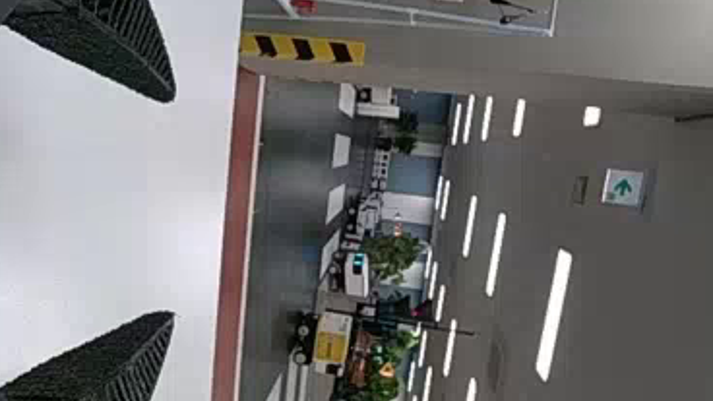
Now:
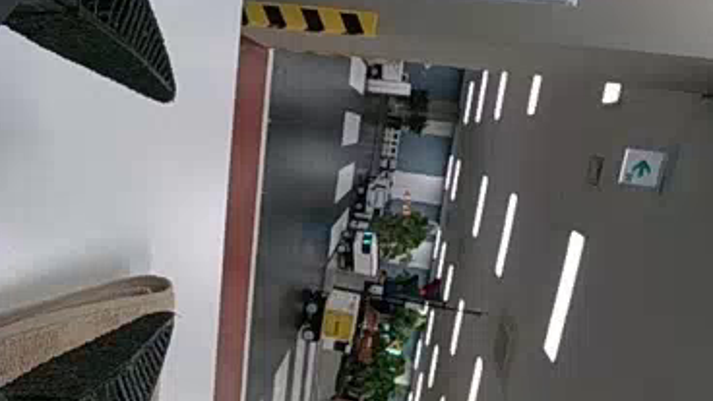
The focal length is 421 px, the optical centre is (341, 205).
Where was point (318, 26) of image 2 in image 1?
[308, 54]
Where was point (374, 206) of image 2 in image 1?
[365, 227]
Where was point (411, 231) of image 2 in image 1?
[402, 251]
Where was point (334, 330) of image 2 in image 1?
[326, 352]
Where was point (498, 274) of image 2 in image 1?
[489, 293]
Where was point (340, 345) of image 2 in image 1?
[332, 368]
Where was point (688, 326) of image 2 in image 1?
[674, 342]
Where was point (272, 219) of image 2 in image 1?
[263, 242]
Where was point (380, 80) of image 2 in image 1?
[370, 103]
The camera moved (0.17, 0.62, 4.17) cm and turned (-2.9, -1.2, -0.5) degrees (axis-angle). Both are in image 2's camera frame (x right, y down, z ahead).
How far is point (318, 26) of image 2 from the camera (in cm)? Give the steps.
In image 1: (308, 54)
Lens distortion: small
With the camera's turn undone = (308, 54) rotated by (2.9, 1.2, 0.5) degrees = (318, 29)
Parallax in y = 29 - 26 = 3 px, too small to triangulate
Estimated depth ≈ 199.3 cm
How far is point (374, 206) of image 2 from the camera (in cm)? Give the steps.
In image 1: (365, 227)
Lens distortion: small
With the camera's turn undone = (365, 227) rotated by (2.9, 1.2, 0.5) degrees = (374, 206)
Parallax in x = 374 - 374 = 0 px, too small to triangulate
Estimated depth ≈ 965.6 cm
